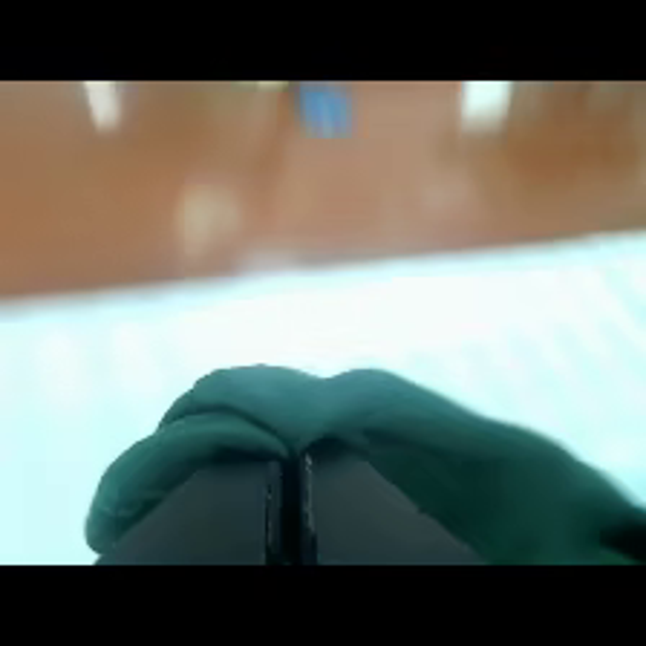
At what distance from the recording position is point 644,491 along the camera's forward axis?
800 mm

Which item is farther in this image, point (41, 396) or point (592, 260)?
point (592, 260)

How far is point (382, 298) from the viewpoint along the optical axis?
0.908 m

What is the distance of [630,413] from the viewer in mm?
874

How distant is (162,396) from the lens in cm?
72.9

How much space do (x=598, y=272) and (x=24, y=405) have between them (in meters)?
0.831

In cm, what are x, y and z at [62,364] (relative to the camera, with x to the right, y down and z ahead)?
(-25.0, 3.2, 72.6)

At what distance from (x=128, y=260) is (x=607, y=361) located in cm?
63.8

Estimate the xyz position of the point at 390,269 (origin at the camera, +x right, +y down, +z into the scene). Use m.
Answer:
(0.122, -0.088, 0.948)

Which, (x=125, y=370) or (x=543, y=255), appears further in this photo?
(x=543, y=255)

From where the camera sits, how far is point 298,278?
0.897 m

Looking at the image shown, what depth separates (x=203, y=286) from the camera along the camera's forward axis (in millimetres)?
849

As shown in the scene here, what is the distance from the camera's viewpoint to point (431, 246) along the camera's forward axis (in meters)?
0.996

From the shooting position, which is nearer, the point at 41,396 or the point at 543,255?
the point at 41,396

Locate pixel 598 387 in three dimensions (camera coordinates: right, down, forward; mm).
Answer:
(382, 69, 891)

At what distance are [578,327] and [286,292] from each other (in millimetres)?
412

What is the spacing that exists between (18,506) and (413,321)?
0.513m

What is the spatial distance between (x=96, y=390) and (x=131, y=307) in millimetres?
127

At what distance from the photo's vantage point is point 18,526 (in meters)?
0.601

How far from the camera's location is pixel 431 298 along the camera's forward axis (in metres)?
0.930

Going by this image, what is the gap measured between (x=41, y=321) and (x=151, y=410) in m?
0.165
